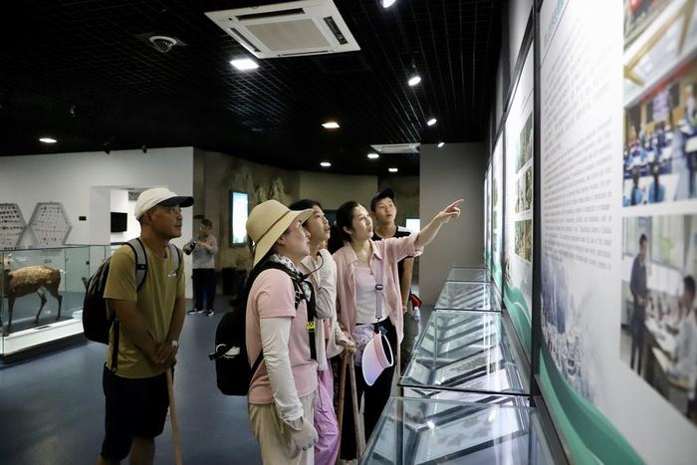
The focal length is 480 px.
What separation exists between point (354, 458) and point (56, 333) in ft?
15.3

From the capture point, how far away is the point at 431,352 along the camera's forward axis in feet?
6.95

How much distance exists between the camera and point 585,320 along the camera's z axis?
3.08 ft

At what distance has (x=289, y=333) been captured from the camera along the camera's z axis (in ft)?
5.67

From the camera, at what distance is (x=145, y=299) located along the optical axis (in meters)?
2.29

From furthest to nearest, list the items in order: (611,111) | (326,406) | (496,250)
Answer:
(496,250), (326,406), (611,111)

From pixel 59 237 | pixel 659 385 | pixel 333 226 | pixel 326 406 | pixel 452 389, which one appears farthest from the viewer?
pixel 59 237

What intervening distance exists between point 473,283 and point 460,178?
434 centimetres

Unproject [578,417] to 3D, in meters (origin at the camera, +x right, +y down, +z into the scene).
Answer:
(0.48, 0.39, 1.00)

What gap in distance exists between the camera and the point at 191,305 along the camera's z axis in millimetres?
8773

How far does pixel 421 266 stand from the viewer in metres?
8.60

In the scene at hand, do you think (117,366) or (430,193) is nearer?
(117,366)

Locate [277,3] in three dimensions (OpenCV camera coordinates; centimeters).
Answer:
(-45, -146, 303)

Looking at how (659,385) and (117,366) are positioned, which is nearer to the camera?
(659,385)

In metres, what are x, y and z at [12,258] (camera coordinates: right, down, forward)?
(-3.63, 0.28, 5.14)

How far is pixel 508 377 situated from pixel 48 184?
10744 mm

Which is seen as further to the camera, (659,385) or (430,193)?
(430,193)

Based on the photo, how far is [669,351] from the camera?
1.79 ft

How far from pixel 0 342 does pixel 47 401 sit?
1617 mm

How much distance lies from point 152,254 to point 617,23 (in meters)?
2.15

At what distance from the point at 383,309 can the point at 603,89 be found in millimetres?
2171

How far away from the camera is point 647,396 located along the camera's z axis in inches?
24.1

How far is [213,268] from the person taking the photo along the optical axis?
25.8 feet
